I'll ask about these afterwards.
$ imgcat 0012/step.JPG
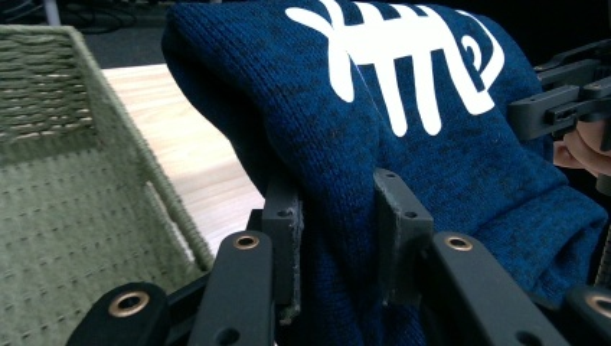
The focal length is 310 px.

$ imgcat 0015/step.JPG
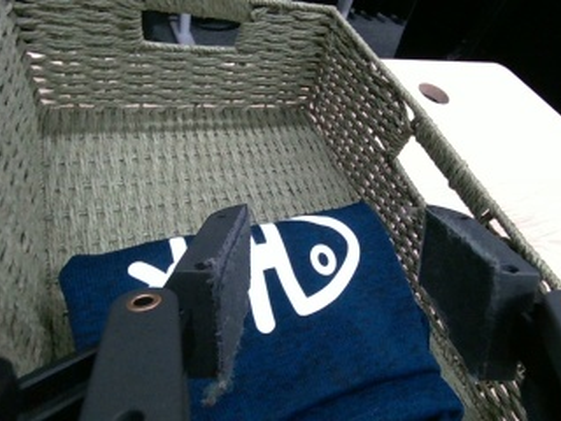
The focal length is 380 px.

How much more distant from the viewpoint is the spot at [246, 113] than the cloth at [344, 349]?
18.6 cm
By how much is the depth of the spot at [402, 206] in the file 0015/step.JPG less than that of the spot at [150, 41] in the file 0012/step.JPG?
137.2 cm
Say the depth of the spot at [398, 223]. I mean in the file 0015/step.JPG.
30.6 cm
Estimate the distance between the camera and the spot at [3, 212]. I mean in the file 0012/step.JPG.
25.7 cm
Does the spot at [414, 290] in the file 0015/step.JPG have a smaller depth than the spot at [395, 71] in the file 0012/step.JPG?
no
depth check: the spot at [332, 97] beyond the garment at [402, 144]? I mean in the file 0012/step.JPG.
no
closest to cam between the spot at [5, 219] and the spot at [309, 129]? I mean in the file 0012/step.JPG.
the spot at [309, 129]
